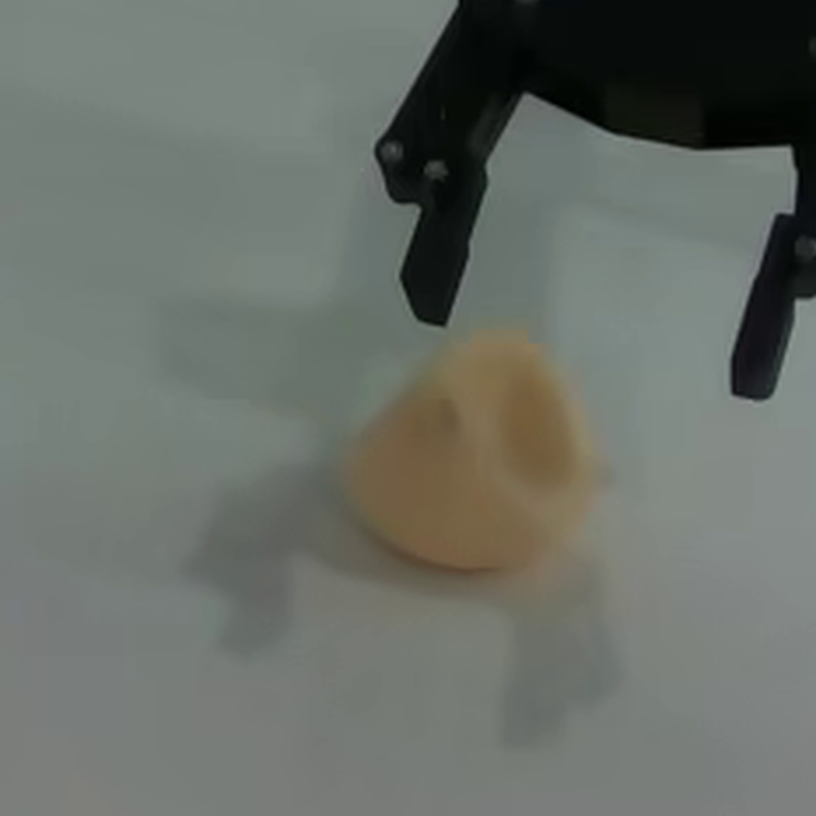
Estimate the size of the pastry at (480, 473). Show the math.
Actual size: about 5.9 cm
Edge pixels: (399, 554), (568, 386)
Apparent size = sqrt((568 - 399)^2 + (554 - 386)^2) = 238 px
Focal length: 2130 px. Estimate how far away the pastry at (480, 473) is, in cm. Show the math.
Depth = focal length * actual size / apparent size = 2130 * 5.9 / 238 = 52.8 cm
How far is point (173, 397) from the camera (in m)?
0.56
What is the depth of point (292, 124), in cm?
71.7
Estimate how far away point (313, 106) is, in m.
0.73
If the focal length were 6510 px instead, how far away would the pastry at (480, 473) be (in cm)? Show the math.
Depth = focal length * actual size / apparent size = 6510 * 5.9 / 238 = 161.4 cm
